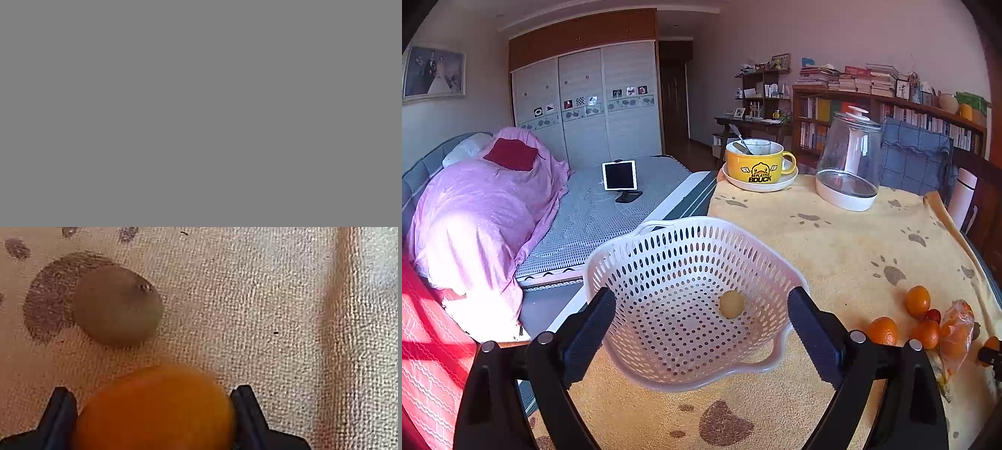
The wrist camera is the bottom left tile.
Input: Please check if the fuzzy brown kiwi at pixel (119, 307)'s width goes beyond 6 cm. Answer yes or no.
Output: no
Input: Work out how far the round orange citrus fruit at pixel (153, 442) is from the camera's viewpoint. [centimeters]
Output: ~9.8 cm
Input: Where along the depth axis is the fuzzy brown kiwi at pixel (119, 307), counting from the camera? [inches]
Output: ~5.4 in
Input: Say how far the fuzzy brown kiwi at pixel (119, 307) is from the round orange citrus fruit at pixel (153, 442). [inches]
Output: ~2.0 in
